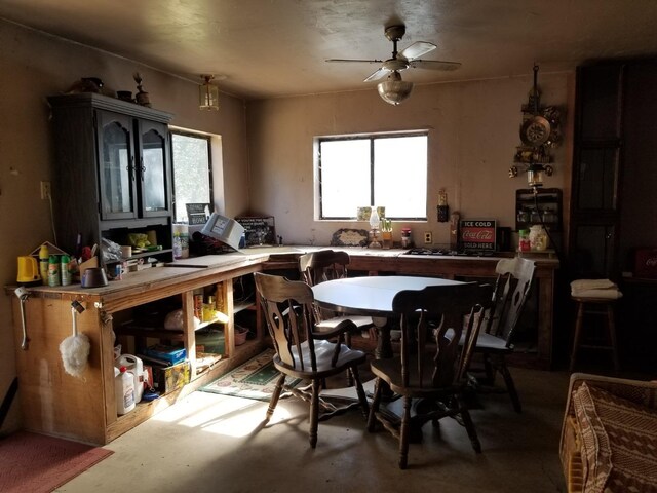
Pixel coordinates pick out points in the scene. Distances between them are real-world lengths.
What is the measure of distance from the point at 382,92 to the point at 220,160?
88.8 inches

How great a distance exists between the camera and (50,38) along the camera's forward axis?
295 cm

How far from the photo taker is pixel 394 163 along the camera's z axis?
186 inches

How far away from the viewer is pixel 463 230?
438cm

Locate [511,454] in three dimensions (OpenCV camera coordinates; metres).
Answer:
(0.97, 1.10, 2.49)

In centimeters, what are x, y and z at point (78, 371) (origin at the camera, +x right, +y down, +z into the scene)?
(-135, 67, 254)

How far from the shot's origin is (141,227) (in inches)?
136

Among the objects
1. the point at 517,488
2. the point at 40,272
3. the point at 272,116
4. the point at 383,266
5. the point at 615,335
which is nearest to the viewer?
the point at 517,488

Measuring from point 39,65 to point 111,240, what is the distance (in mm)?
1166

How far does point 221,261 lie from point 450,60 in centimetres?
240

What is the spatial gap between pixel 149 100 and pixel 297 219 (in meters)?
1.97

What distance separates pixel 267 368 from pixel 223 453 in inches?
50.7

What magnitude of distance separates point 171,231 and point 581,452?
9.78ft

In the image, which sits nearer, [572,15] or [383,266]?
[572,15]

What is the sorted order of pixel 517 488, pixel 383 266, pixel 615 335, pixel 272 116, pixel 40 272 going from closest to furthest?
pixel 517 488 < pixel 40 272 < pixel 615 335 < pixel 383 266 < pixel 272 116

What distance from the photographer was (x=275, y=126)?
197 inches

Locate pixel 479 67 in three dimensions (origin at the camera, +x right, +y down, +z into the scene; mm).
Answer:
(1253, -1482, 3889)

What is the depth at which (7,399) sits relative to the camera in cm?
278

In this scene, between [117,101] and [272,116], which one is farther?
[272,116]

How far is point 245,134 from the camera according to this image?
5.10m

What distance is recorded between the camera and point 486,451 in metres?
2.52

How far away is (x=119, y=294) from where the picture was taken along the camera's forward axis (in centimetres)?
263

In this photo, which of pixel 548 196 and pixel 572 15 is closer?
pixel 572 15
